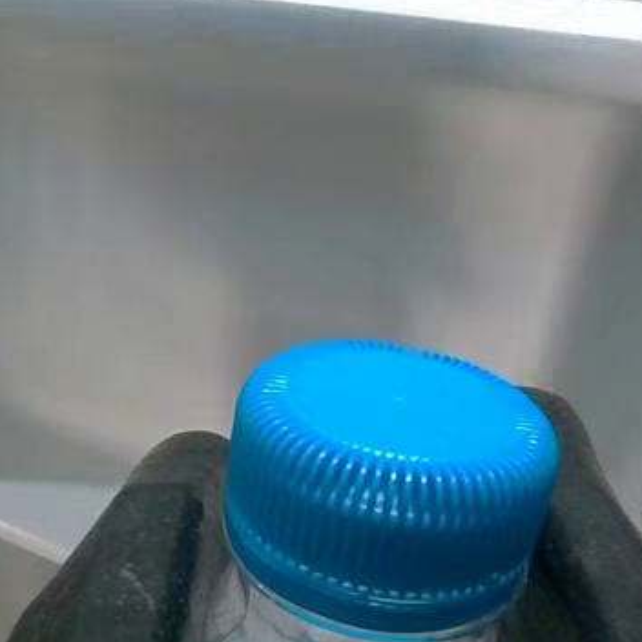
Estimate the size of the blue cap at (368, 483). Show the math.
Real size: about 2.8 cm
Edges: (233, 451), (540, 524)
Size in pixels = sqrt((540 - 233)^2 + (524 - 451)^2) = 316 px
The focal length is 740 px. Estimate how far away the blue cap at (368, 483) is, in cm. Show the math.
Depth = focal length * real size / size in pixels = 740 * 2.8 / 316 = 6.6 cm
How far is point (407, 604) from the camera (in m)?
0.062
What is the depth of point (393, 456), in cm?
6.1
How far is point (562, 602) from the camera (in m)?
0.063
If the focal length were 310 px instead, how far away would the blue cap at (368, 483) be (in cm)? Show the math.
Depth = focal length * real size / size in pixels = 310 * 2.8 / 316 = 2.7 cm
